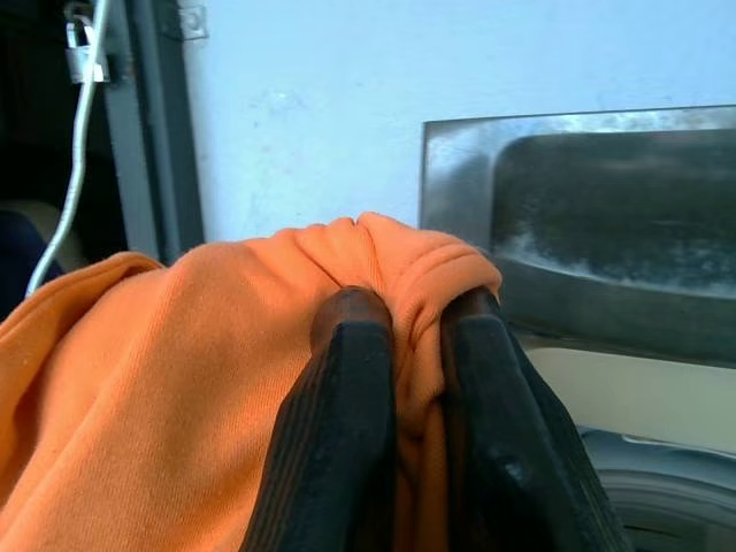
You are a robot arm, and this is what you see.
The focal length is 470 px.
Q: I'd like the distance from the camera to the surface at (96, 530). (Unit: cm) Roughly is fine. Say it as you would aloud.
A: seven centimetres
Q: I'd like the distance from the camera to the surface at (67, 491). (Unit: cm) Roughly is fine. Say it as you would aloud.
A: eight centimetres
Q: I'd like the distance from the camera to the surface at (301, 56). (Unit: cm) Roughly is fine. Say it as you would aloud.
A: fifty-five centimetres
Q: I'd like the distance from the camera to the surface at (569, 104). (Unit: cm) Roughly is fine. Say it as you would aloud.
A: forty-six centimetres
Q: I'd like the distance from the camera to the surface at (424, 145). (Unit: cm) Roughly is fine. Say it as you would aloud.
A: thirty-four centimetres
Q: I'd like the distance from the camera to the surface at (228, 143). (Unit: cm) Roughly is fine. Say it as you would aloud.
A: sixty-one centimetres
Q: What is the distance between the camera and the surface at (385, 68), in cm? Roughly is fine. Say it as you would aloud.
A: fifty-two centimetres
